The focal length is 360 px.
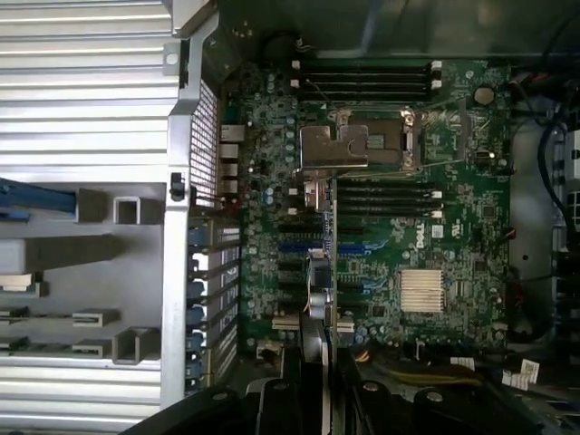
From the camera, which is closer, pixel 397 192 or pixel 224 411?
pixel 224 411

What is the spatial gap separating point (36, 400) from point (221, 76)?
0.44 meters

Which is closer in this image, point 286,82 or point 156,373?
point 286,82

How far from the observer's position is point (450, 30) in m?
0.33

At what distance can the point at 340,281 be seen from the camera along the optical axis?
383 millimetres

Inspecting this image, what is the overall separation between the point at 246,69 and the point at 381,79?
0.15 m

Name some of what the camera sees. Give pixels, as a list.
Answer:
- gpu (317, 300)

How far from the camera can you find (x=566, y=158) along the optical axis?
0.994 ft

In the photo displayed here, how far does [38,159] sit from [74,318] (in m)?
0.20

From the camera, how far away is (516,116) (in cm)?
37.5

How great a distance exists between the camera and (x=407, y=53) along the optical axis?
37.2cm

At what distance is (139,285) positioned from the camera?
0.41 meters

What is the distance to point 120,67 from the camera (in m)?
0.43

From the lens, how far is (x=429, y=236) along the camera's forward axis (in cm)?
37.7

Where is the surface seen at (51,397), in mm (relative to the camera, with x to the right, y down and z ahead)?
(-286, 211, 423)

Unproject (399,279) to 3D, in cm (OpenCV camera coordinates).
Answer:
(11.7, 6.1, 37.8)

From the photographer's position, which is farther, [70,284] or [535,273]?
[70,284]

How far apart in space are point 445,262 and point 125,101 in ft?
1.35
